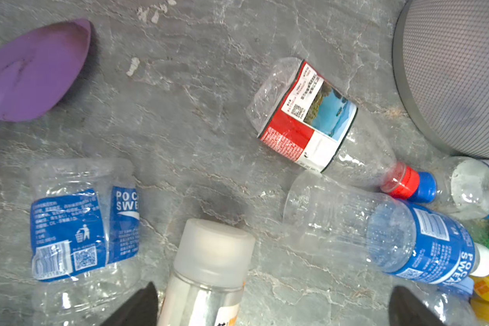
To nest the white cap at (214, 253) onto the blue-labelled bottle at (414, 241), which horizontal direction must the white cap at (214, 253) move as the camera sees it: right or left?
[a] right
[b] left
-> a
Swinging the camera left or right: which one points it more away from the blue-labelled bottle at (414, 241)?
[a] right
[b] left
-> b
